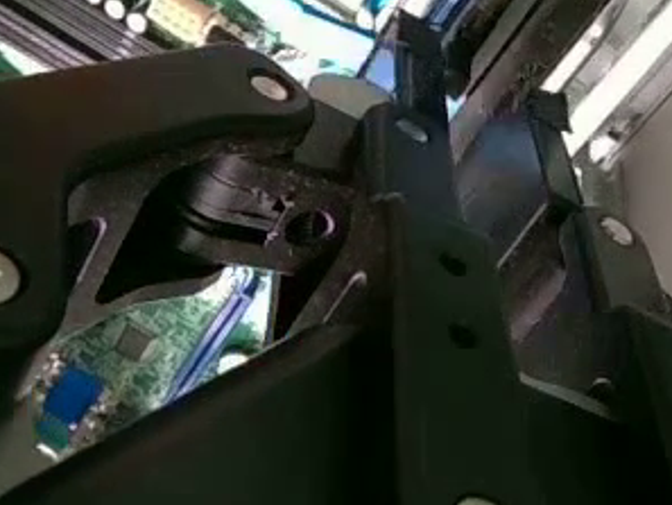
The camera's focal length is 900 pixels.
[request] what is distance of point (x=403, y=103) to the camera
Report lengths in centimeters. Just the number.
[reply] 12.5
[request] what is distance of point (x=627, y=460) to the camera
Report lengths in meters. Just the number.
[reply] 0.087
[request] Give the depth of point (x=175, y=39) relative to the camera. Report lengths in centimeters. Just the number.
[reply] 33.5
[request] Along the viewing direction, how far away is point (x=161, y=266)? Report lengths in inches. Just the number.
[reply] 4.2
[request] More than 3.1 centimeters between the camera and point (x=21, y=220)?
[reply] Yes
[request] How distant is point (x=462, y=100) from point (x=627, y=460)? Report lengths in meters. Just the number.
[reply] 0.098
